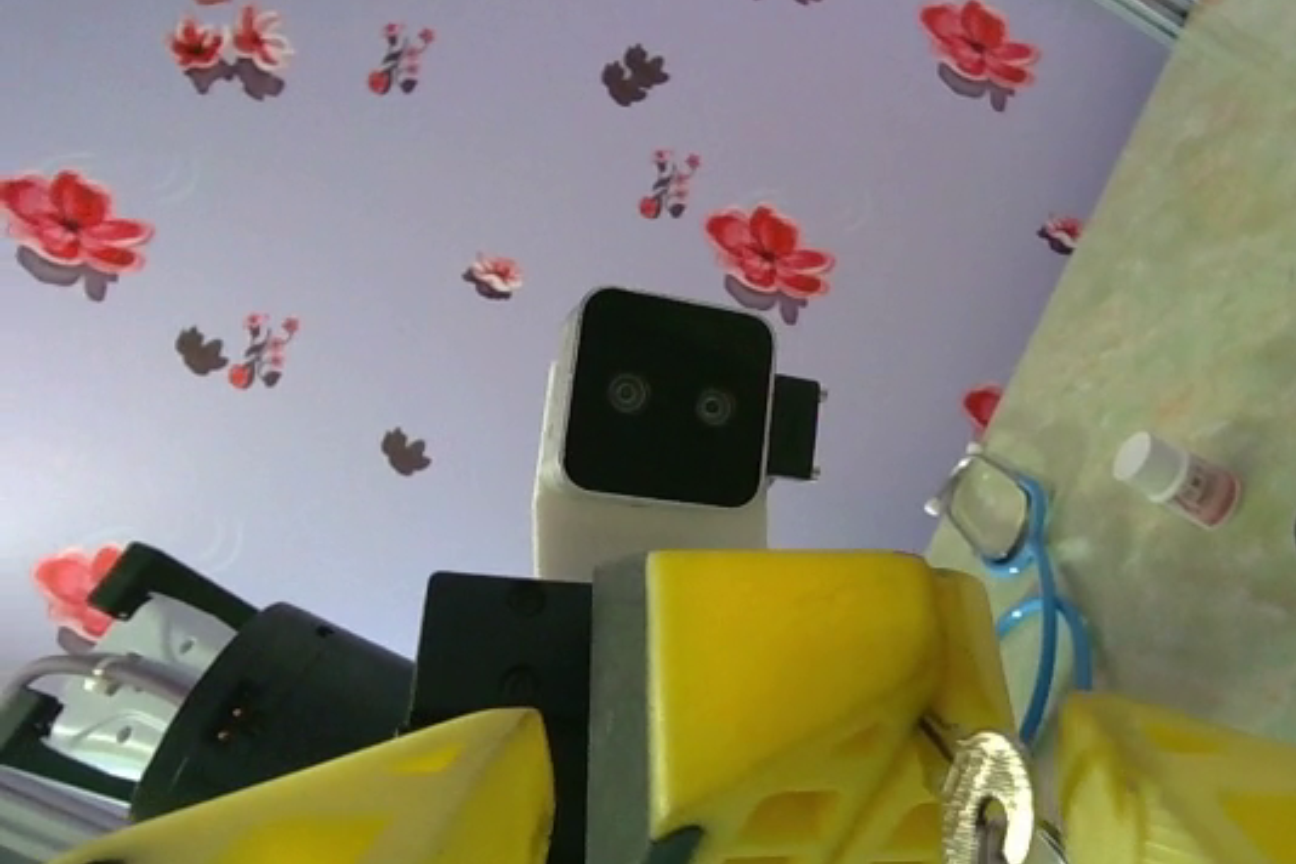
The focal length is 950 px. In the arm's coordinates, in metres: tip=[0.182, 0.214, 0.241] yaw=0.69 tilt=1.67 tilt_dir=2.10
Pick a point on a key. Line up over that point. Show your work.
Key: pixel (984, 809)
Where the gripper would land: (830, 760)
Offset right in the image: about 0.004 m
Offset up in the image: about -0.002 m
Image right, in the arm's axes = (cos(yaw), sin(yaw)) = (cos(0.69), sin(0.69)) = (0.771, 0.637)
Image up, in the arm's axes = (-sin(yaw), cos(yaw)) = (-0.637, 0.771)
Move = offset right * image right + offset up * image up = 0.004 * (0.771, 0.637) + (-0.002) * (-0.637, 0.771) = (0.004, 0.001) m
Goal = tip + move = (0.182, 0.214) + (0.004, 0.001) = (0.186, 0.215) m
Length of the move = sqrt(0.004^2 + 0.001^2) = 0.004 m
Lined up before moving (within 0.02 m)? 0.004 < 0.02, so yes
